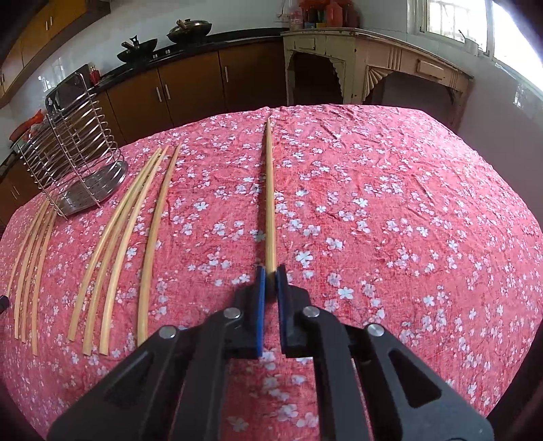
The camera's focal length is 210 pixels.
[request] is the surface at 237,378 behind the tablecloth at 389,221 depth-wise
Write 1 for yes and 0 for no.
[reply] 0
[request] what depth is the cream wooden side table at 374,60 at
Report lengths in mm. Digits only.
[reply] 446
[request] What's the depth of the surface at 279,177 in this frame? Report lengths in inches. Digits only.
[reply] 7.9
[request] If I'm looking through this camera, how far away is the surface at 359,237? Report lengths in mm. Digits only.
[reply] 149
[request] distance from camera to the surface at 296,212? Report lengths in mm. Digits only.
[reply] 168
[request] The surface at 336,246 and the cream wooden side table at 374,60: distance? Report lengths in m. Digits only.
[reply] 0.662
